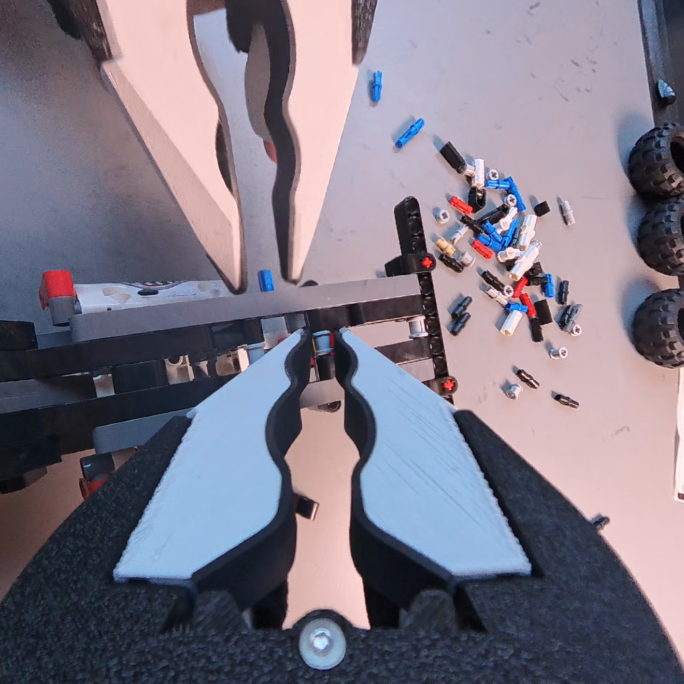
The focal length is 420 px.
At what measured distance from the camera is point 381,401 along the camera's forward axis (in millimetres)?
100

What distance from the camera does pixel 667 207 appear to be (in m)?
0.32

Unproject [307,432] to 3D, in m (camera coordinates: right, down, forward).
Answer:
(-0.018, 0.048, 0.211)

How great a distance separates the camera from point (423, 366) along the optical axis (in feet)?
0.52

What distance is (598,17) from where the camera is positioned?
0.36 meters

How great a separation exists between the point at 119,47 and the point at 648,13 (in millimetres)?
464

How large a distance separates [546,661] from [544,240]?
29.0 cm

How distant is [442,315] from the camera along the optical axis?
0.26 m

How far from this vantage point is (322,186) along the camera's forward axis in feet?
0.45

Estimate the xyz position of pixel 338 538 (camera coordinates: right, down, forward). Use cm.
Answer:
(-0.2, 10.2, 20.7)

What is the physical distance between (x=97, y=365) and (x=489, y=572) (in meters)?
0.11

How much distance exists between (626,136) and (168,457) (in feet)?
1.35

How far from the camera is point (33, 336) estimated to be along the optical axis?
0.12 meters

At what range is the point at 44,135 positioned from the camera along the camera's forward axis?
0.620 ft

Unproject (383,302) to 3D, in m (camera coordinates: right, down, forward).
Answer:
(0.015, -0.013, 0.155)

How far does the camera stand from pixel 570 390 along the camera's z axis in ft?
0.93

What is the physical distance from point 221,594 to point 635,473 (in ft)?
1.08

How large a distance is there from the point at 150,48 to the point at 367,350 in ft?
0.30
